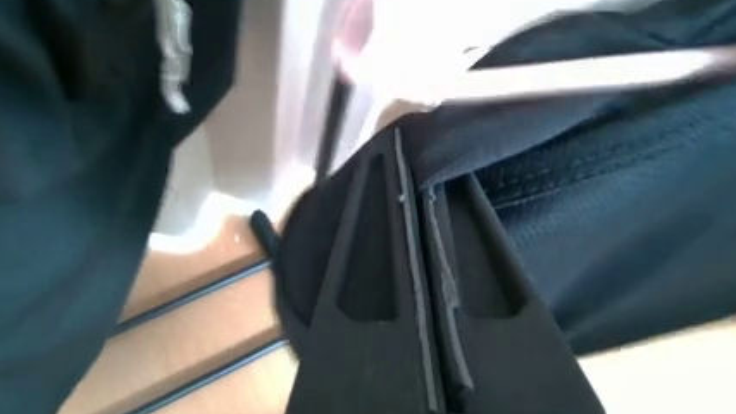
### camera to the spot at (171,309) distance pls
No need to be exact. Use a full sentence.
The range from the camera to the spot at (171,309) is 1.17 m.

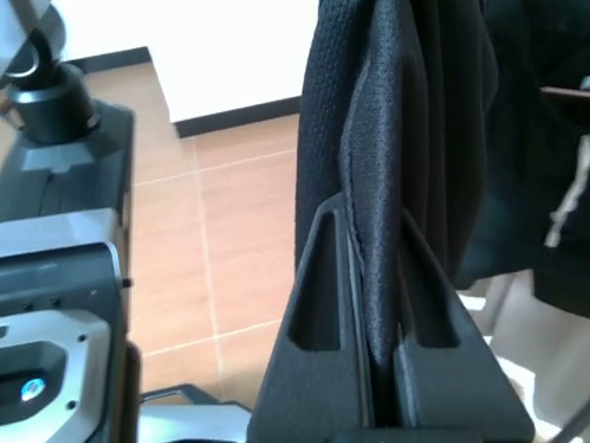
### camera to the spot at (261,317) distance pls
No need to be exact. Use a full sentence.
The range from the camera to the spot at (261,317) is 1.38 m.

